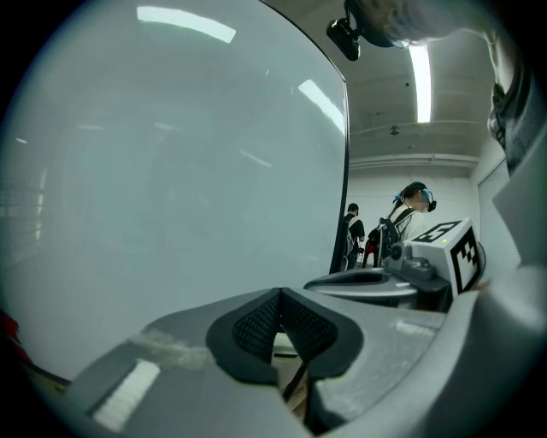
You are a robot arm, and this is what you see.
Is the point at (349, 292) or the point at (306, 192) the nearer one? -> point at (349, 292)
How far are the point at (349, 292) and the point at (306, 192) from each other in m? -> 0.177
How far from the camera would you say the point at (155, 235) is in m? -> 0.107
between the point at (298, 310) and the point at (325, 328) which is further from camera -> point at (298, 310)
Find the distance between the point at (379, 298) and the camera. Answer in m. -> 0.080
